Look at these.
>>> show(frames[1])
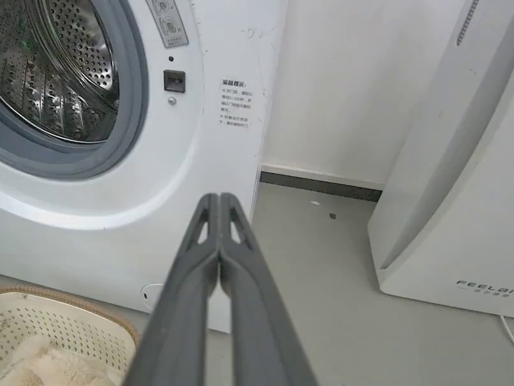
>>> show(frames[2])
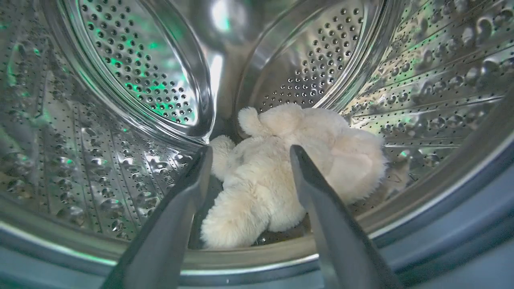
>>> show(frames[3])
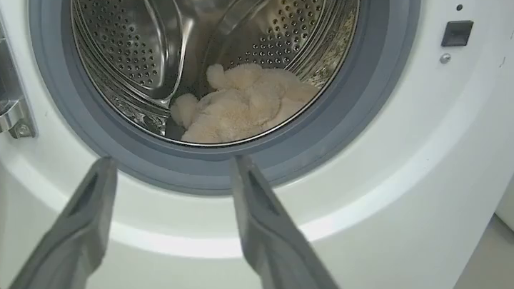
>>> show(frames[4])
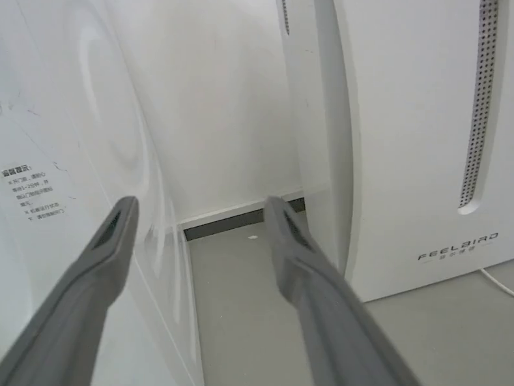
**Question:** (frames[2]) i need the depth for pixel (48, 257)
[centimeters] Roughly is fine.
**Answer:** The depth of pixel (48, 257) is 11 cm.

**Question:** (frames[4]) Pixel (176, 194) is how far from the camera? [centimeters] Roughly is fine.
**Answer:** The distance from the camera to pixel (176, 194) comes out to 82 cm.

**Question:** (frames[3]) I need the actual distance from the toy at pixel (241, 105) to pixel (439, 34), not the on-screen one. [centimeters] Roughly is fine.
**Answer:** A straight line from the toy at pixel (241, 105) to pixel (439, 34) would be 30 cm long.

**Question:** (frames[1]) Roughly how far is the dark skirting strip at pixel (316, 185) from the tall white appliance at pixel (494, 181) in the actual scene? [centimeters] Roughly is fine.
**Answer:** The distance separating the dark skirting strip at pixel (316, 185) and the tall white appliance at pixel (494, 181) is roughly 51 cm.

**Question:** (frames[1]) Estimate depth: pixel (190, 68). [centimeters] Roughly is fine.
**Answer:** Relative to the camera, pixel (190, 68) sits at a depth of 30 cm.

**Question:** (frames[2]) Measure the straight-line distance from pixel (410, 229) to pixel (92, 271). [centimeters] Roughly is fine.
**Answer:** In the real scene, pixel (410, 229) and pixel (92, 271) are separated by 20 cm, point to point.

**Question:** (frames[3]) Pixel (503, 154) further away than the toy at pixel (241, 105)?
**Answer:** nope

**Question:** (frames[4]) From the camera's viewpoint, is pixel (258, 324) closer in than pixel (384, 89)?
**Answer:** nope

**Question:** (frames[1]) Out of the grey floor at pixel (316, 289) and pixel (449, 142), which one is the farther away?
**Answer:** Looking at the grey floor at pixel (316, 289) and pixel (449, 142), the one further back is the grey floor at pixel (316, 289).

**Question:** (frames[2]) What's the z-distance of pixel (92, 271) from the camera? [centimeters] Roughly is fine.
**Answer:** Pixel (92, 271) has a depth from the camera of 12 cm.

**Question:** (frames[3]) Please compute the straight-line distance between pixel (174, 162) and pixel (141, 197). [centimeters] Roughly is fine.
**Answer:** The estimated distance from pixel (141, 197) to pixel (174, 162) is 6 cm.

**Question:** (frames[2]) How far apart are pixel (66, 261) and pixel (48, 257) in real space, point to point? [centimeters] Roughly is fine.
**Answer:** Pixel (48, 257) lies at a distance from pixel (66, 261) of about 1 cm.

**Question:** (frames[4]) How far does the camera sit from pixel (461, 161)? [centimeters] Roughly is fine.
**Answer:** Pixel (461, 161) appears at a camera distance of 50 cm.

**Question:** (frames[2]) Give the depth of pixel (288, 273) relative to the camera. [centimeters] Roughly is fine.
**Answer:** Relative to the camera, pixel (288, 273) sits at a depth of 13 cm.

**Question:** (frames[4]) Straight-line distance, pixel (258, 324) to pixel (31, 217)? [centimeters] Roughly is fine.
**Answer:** The distance from pixel (258, 324) to pixel (31, 217) is 52 cm.

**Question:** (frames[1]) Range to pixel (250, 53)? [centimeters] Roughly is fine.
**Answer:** Pixel (250, 53) sits 27 cm from the camera.

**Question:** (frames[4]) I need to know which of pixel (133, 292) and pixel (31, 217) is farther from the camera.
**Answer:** Of pixel (133, 292) and pixel (31, 217), the more remote from the camera is pixel (133, 292).

